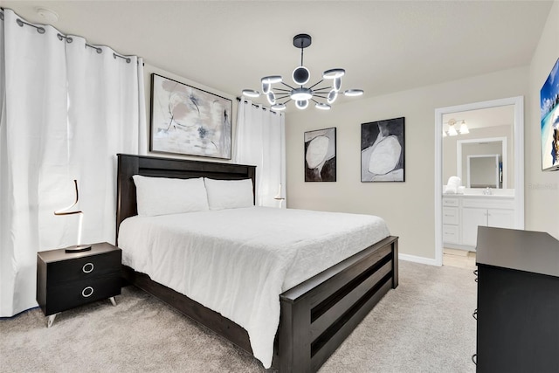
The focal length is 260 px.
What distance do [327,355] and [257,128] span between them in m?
3.66

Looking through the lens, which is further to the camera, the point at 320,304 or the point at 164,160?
the point at 164,160

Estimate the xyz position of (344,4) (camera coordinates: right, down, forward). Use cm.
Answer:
(50, -139, 198)

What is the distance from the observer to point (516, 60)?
2.87 meters

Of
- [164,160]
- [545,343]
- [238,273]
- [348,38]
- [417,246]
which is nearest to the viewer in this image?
[545,343]

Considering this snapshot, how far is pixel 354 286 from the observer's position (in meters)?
2.00

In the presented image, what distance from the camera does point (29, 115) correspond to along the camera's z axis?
221 centimetres

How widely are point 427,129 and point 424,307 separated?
2.44 metres

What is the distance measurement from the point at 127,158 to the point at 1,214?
1054 mm

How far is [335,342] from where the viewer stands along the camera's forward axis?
5.60 ft

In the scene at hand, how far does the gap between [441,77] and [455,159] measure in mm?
2664

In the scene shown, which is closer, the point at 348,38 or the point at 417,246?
the point at 348,38

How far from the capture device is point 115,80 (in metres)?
2.79

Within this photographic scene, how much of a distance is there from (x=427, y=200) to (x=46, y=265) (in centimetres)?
419

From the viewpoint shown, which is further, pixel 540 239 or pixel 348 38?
pixel 348 38

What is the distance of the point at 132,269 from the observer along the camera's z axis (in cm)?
254

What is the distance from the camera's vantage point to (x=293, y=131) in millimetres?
5133

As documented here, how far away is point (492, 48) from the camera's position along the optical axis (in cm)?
261

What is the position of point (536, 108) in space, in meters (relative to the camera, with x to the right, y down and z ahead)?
(2.51, -0.76, 2.53)

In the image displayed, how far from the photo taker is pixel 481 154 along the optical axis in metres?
5.09

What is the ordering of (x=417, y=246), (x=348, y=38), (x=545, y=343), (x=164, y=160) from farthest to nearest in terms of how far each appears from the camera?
(x=417, y=246) → (x=164, y=160) → (x=348, y=38) → (x=545, y=343)

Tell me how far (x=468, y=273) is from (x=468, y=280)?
300 mm

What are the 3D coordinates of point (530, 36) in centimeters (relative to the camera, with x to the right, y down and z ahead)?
(231, -138, 239)
